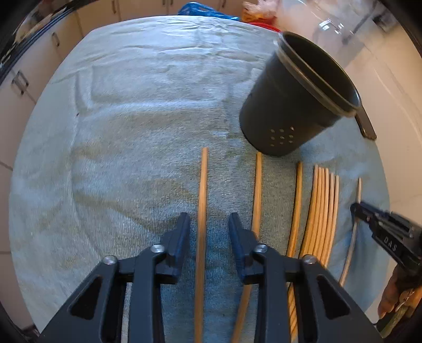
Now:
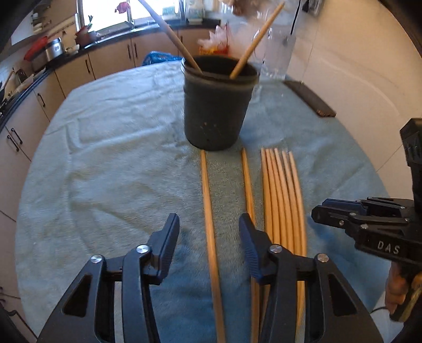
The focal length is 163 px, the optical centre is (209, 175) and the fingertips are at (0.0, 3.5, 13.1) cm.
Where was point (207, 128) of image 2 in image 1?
[280, 135]
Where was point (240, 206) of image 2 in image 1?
[285, 234]
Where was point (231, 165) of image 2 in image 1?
[285, 180]
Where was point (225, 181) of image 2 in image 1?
[276, 199]
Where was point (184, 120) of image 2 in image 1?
[244, 104]
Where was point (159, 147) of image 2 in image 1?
[205, 133]
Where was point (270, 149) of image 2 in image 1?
[322, 169]
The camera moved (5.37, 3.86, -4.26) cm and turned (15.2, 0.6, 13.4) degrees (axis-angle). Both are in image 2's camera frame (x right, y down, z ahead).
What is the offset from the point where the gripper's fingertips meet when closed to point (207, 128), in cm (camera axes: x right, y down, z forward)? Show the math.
Match in image 1: (280, 135)
Lens distortion: small
With the camera's turn undone = (280, 135) rotated by (-15.2, -0.6, -13.4) degrees = (269, 164)
Parallax in x = 269 - 207 = 62 px
Pixels from centre = 269 - 209 = 60 px
Depth = (focal length × move right - pixels from centre × move ahead) / parallax = (163 × 5.37 - 60 × (-4.26)) / 62 = (875.31 - (-255.6)) / 62 = 1130.91 / 62 = 18.2 cm
Right of the camera ≈ -0.2 cm
Down from the camera ≈ -5.4 cm
From the fingertips = (right, down, depth) - fingertips = (-0.2, -5.4, 18.2) - (0.0, 3.5, 13.1) = (-0.2, -8.9, 5.1) cm
Would the fingertips close on that exact spot? no
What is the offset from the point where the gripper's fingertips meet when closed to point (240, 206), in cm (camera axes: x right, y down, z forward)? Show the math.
Match in image 1: (285, 234)
Lens distortion: too large to triangulate
Depth ≈ 16.4 cm
Right of the camera = (x - centre x) × depth / focal length = (240 - 209) × 16.4 / 163 = 3.1 cm
Down from the camera = (y - centre y) × depth / focal length = (206 - 175) × 16.4 / 163 = 3.1 cm
From the fingertips = (right, down, depth) - fingertips = (3.1, 3.1, 16.4) - (0.0, 3.5, 13.1) = (3.1, -0.4, 3.3) cm
Would the fingertips close on that exact spot? no
